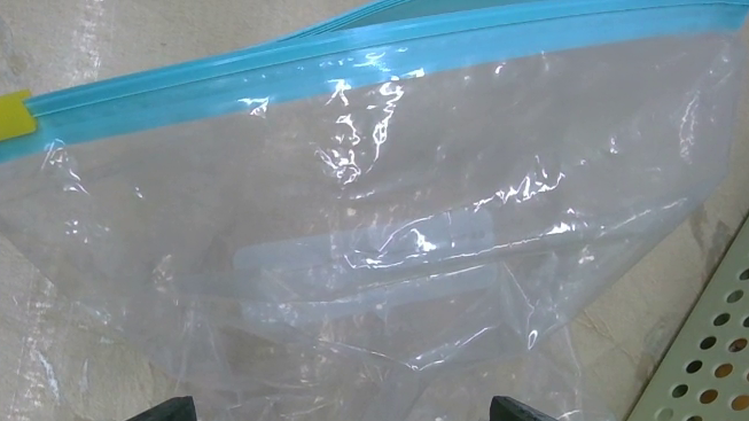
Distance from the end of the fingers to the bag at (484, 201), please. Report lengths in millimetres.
73 millimeters
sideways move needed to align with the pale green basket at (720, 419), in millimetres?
Right by 166 millimeters
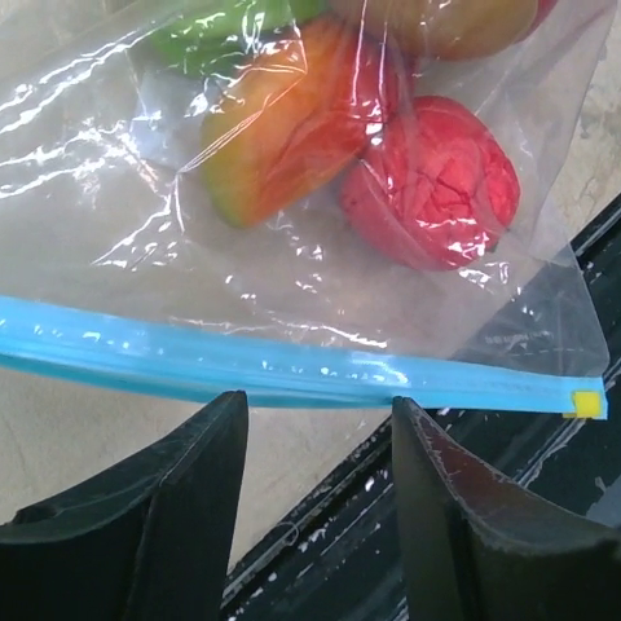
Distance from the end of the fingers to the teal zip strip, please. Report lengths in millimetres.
56 millimeters
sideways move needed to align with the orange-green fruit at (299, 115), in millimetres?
Left by 9 millimeters
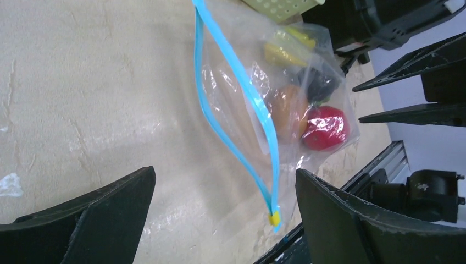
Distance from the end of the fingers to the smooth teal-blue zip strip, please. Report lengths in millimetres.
159 millimeters
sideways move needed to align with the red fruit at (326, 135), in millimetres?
Right by 138 millimeters
